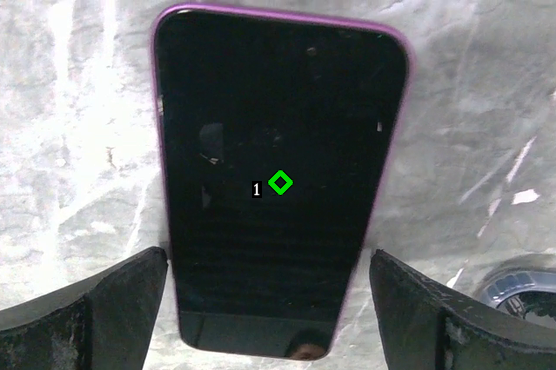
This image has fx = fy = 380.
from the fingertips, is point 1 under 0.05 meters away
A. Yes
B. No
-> A
